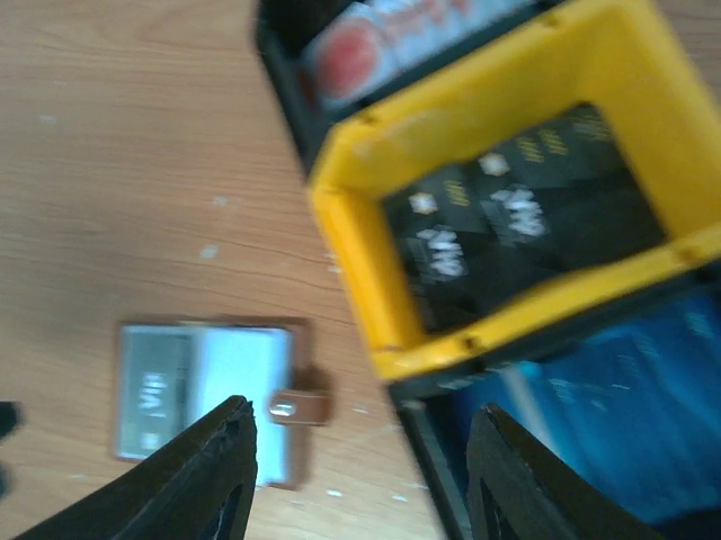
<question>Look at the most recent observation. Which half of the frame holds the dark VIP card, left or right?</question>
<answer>Right.</answer>
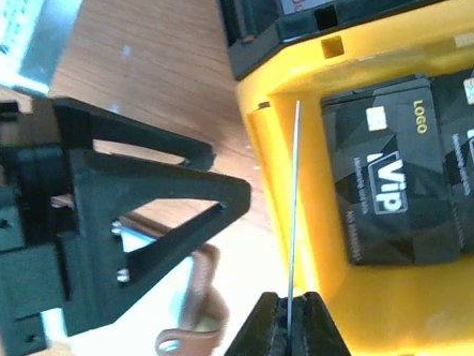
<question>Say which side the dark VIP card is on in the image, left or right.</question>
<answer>Right.</answer>
